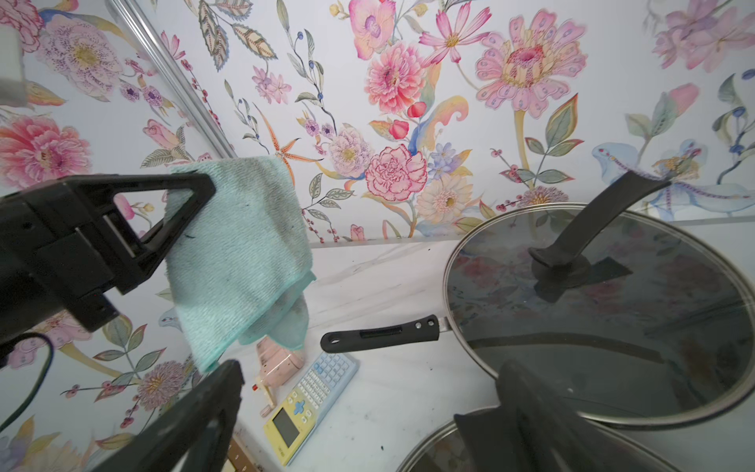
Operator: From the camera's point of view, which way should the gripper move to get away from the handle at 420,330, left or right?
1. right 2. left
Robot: 2.
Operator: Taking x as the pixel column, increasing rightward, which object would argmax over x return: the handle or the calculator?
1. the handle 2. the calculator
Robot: 1.
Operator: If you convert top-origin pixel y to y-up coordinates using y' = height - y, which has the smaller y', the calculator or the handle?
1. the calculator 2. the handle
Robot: 1.
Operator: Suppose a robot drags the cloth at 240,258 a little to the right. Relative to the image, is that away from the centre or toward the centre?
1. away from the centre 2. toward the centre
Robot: 2.
